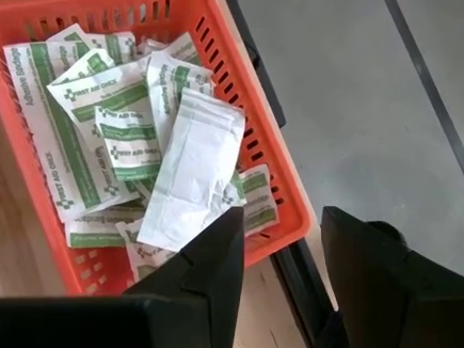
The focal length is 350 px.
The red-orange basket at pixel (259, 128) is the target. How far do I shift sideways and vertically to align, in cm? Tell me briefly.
Go 0.8 cm to the left and 0.6 cm up.
